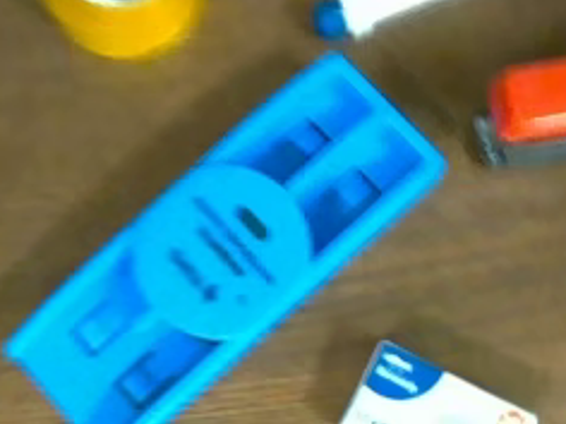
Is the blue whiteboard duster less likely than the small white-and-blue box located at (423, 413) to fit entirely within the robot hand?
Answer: Yes
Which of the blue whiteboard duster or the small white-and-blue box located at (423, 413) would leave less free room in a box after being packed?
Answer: The blue whiteboard duster
